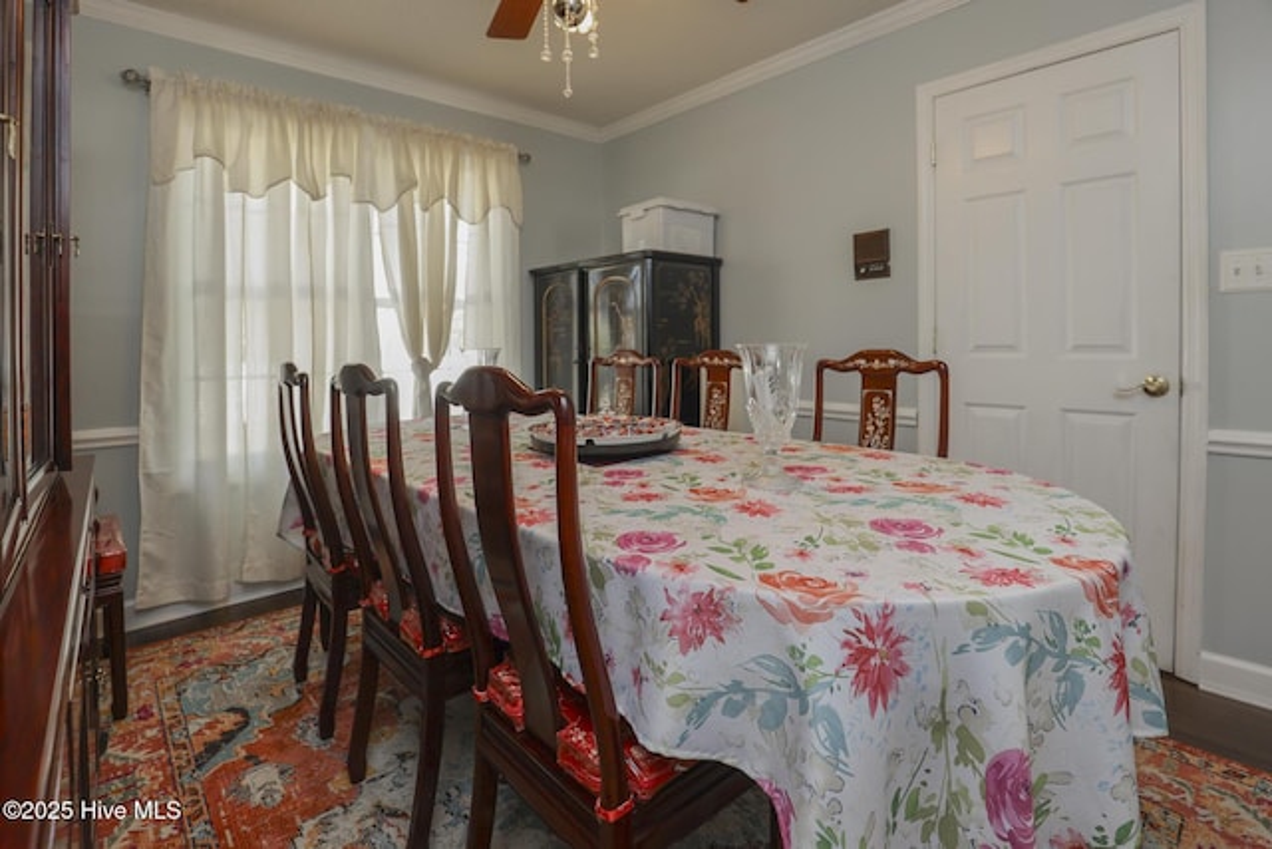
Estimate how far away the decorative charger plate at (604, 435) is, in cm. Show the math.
Endpoints: (528, 437), (681, 437)
Real size ≈ 40.0 cm
Size in the image = 681 − 528 = 153 px
Focal length ≈ 670 px
Distance from the camera = focal length × real size / size in the image = 670 × 40.0 / 153 = 175.2 cm
